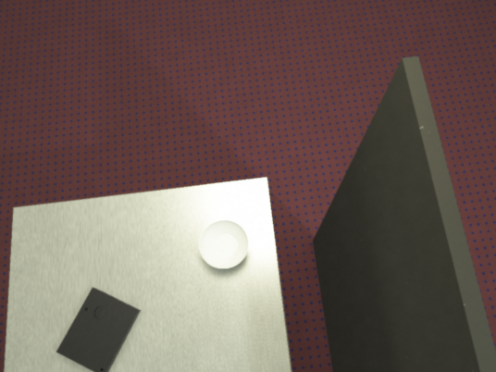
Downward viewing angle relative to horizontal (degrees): 70
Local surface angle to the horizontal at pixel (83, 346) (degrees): 0
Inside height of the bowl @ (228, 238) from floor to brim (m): 0.025
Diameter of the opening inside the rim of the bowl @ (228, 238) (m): 0.090
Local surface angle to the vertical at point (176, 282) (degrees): 90
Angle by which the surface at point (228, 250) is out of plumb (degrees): 90
